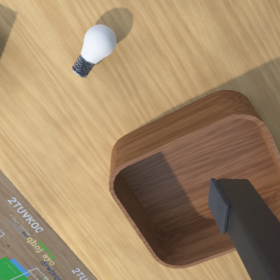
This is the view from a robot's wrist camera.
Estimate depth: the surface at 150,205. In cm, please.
32.6
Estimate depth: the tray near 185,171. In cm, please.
31.2
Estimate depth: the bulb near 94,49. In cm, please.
24.9
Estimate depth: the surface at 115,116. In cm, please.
29.2
